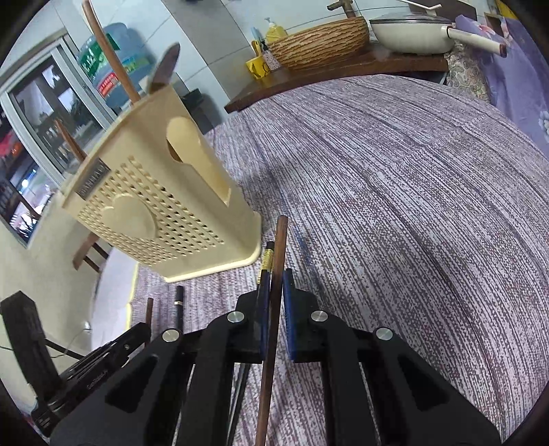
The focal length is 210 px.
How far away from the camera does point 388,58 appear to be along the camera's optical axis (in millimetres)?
391

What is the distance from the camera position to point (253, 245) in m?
0.185

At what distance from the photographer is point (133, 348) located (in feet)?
0.451

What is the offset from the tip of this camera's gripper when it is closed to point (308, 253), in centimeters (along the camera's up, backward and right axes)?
(1.1, -3.7, 2.5)

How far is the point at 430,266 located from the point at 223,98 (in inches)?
34.51

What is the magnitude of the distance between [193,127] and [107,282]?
0.362 metres

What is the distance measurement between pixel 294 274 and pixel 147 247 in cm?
13.3

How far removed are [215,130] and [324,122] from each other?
1.034 feet

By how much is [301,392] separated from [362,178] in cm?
18.4

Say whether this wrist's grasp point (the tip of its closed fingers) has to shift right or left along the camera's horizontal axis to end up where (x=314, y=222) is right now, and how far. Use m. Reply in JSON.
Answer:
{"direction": "right", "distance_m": 0.033}

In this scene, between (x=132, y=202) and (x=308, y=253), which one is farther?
(x=308, y=253)

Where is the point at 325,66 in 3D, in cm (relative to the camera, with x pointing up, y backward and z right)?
(47.8, -50.9, 15.4)

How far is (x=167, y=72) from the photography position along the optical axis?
0.100 metres

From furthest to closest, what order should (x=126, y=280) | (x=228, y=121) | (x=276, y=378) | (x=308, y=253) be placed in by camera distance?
(x=228, y=121) → (x=126, y=280) → (x=308, y=253) → (x=276, y=378)

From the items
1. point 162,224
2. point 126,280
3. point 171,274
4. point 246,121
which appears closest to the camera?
point 162,224

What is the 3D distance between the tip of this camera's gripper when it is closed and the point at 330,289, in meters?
0.041

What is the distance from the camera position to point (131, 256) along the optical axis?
17.9 centimetres

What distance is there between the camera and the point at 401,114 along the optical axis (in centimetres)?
22.1

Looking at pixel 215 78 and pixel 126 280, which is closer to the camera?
pixel 126 280

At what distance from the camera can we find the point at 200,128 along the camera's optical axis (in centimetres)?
80.4

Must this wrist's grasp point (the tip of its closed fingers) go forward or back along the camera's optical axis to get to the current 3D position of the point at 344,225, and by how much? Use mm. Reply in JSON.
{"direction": "forward", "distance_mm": 37}

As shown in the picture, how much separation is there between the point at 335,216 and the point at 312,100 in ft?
0.976

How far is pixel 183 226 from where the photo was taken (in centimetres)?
14.6

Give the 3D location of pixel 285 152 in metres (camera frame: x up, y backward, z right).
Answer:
(0.093, -0.273, 0.014)

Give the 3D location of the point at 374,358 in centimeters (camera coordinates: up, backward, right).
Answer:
(-4.6, -5.4, 3.3)

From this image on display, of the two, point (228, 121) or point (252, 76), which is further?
point (252, 76)

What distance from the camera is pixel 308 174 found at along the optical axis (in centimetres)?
22.5
